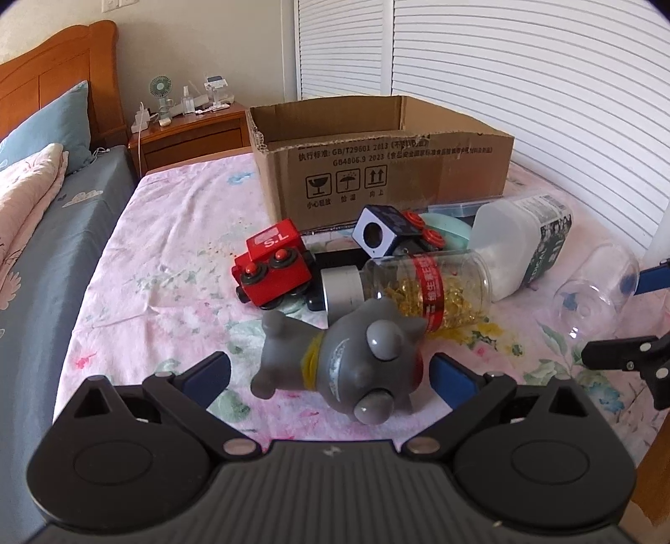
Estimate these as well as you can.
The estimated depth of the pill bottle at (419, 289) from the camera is 6.0 in.
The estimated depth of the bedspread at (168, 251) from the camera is 9.9 in.
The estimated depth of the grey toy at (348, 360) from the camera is 4.7 in.
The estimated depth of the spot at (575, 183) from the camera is 16.1 in.
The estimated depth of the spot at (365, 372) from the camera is 4.6 in.
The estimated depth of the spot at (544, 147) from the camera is 17.4 in.
